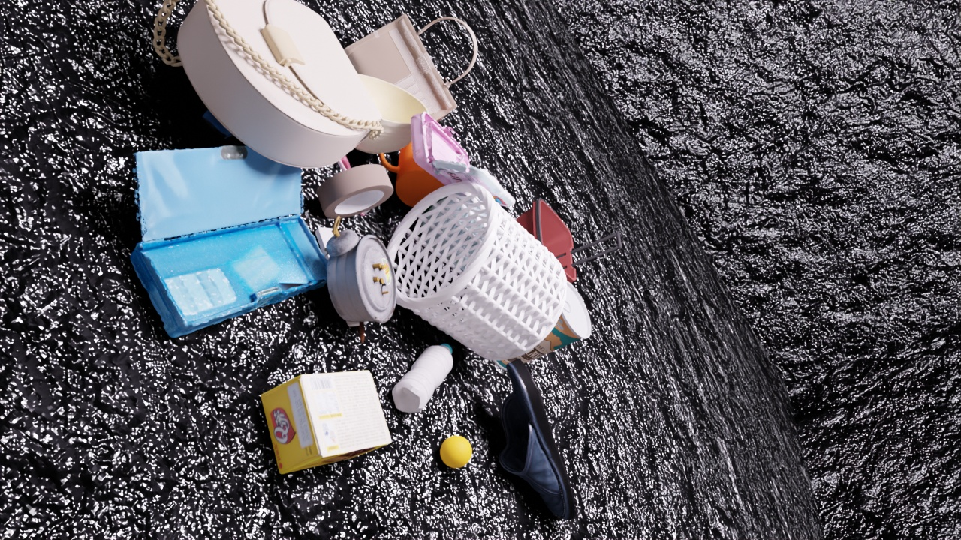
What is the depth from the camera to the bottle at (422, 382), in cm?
88.8
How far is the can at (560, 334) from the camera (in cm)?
109.6
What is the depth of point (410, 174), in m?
1.035
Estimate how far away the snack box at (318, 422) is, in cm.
69.9
